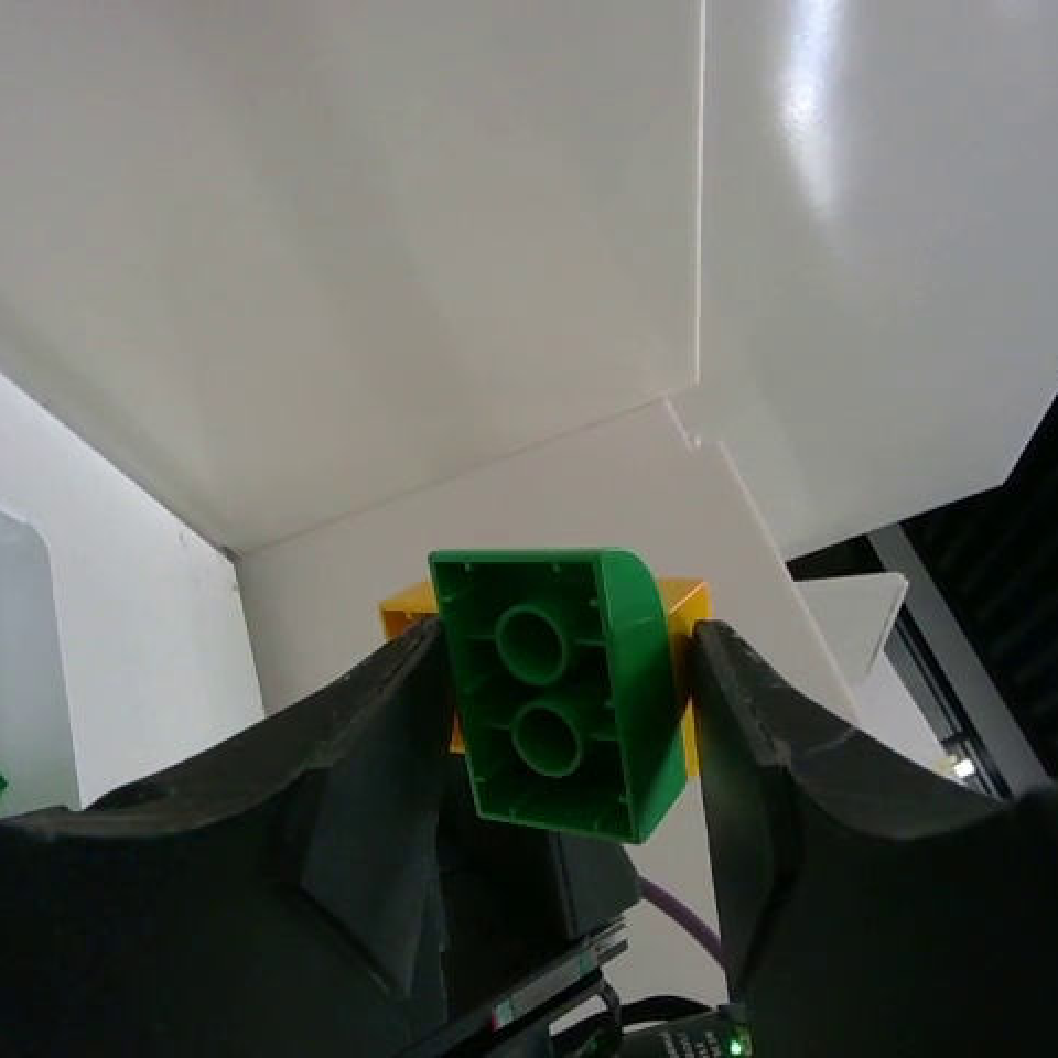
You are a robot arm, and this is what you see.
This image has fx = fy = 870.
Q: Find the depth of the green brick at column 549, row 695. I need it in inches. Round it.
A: roughly 5 inches
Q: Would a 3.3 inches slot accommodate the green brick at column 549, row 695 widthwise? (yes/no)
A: yes
